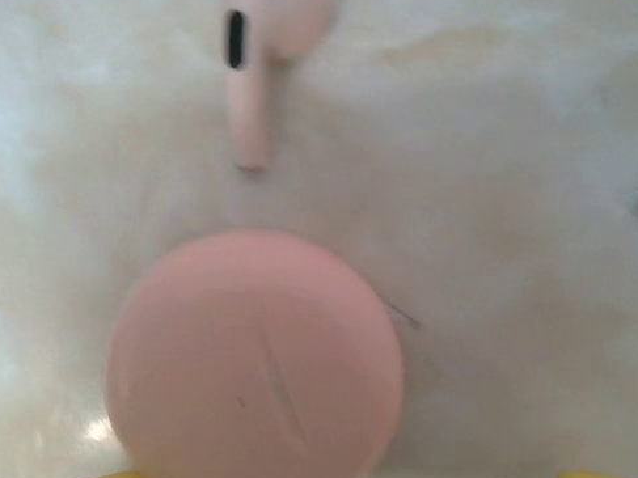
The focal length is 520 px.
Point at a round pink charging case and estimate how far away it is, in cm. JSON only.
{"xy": [254, 362], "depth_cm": 7.6}
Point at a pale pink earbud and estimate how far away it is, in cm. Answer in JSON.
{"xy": [275, 21], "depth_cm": 7.7}
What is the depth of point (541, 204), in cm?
9.2
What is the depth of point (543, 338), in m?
0.097
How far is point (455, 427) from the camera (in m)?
0.101
